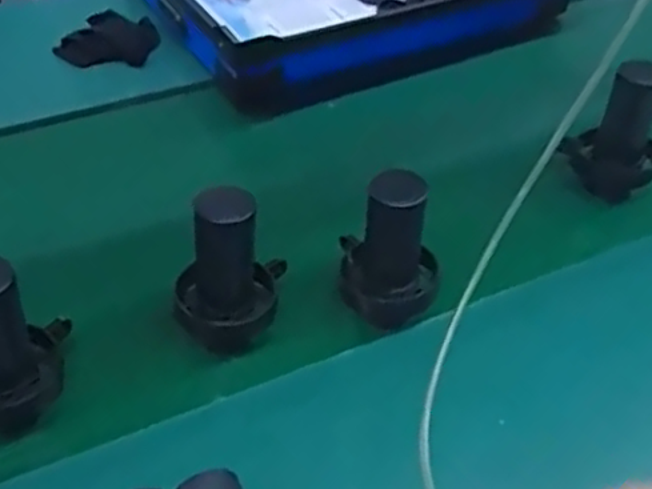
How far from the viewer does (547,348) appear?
2.608 ft

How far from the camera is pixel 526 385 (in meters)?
0.76

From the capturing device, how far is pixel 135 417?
72.6 centimetres

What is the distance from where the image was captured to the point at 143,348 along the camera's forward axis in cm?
74.8

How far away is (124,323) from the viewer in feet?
2.49

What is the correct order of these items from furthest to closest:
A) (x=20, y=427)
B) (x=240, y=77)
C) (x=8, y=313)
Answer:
1. (x=240, y=77)
2. (x=20, y=427)
3. (x=8, y=313)

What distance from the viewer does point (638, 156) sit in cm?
94.2

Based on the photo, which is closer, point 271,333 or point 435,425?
point 435,425

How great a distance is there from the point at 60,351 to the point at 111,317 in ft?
0.20

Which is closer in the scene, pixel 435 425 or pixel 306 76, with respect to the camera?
pixel 435 425

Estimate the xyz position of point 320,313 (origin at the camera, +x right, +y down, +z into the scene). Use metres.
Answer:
(-0.006, 0.070, 0.793)

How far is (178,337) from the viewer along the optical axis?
2.491ft

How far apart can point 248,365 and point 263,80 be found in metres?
0.45

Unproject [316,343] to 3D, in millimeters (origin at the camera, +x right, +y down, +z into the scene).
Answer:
(-10, 99, 787)

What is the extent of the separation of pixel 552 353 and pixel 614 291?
0.399 ft

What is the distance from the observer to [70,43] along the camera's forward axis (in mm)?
1143

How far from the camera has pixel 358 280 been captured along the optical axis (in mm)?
793

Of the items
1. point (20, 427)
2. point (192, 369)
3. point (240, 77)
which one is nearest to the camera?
point (20, 427)

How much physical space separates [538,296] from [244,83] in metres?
0.48

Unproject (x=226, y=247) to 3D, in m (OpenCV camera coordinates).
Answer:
(-0.090, 0.002, 0.701)

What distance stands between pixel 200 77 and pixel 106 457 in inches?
24.36

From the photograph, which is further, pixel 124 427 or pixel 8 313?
pixel 124 427

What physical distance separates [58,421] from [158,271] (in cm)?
17.6
